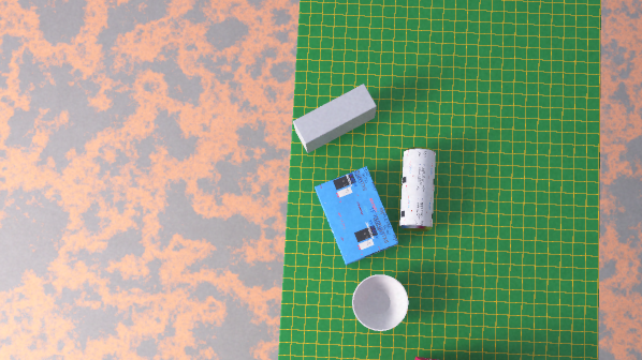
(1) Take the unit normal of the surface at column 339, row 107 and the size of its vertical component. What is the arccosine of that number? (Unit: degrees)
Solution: 0
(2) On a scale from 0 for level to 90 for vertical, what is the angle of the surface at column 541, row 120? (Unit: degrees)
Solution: 0
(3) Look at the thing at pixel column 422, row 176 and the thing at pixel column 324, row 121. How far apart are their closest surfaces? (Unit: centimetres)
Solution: 8.0
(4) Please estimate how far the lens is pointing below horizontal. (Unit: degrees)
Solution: 79
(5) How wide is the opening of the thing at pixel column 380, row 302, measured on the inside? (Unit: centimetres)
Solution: 8.6
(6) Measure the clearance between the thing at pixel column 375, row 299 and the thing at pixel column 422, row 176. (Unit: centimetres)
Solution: 8.3
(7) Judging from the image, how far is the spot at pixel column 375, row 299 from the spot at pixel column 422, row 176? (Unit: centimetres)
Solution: 21.8
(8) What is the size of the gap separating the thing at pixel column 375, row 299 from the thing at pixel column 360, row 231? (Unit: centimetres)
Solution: 3.4
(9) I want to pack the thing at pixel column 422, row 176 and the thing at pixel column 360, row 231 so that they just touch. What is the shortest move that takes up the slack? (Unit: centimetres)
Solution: 1.4
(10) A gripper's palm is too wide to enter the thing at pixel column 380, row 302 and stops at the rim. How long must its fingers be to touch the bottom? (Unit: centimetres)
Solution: 4.4
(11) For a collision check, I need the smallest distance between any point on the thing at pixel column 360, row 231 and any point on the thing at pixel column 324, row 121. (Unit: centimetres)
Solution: 6.5
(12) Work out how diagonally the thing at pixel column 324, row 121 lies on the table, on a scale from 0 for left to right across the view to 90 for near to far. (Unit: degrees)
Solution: 28
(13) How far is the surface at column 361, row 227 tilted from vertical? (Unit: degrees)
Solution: 90
